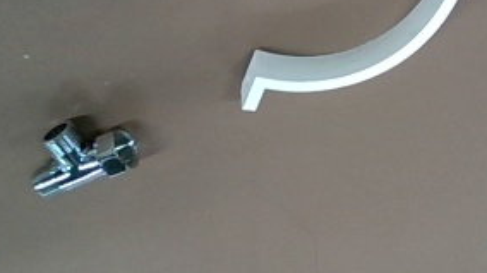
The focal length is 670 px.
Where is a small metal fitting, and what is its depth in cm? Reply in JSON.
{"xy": [84, 157], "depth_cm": 36.7}
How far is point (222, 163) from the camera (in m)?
0.396
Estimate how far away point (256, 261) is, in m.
0.440
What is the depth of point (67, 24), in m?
0.341
